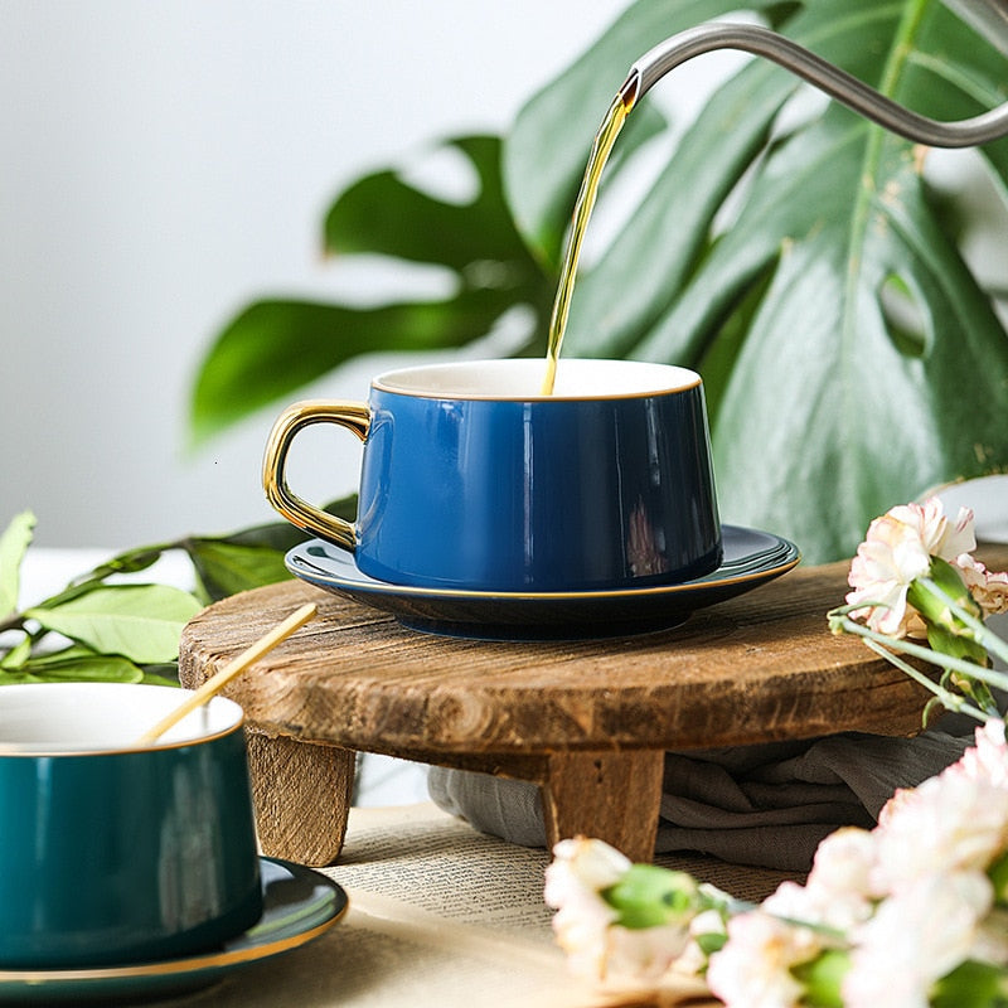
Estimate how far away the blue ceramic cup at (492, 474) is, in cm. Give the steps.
Edge pixels: (262, 474), (714, 474)
Physical size ≈ 12.4 cm
Size in the image = 714 - 262 = 452 px
Focal length ≈ 3390 px
Distance = focal length * physical size / size in the image = 3390 * 12.4 / 452 = 93.0 cm
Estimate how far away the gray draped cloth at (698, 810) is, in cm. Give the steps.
Edge pixels: (427, 786), (972, 738)
Physical size ≈ 16.0 cm
Size in the image = sqrt((972 - 427)^2 + (786 - 738)^2) = 547 px
Distance = focal length * physical size / size in the image = 3390 * 16.0 / 547 = 99.2 cm
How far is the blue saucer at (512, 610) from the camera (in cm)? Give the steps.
Edge pixels: (291, 574), (800, 555)
Physical size ≈ 14.0 cm
Size in the image = sqrt((800 - 291)^2 + (574 - 555)^2) = 509 px
Distance = focal length * physical size / size in the image = 3390 * 14.0 / 509 = 93.2 cm
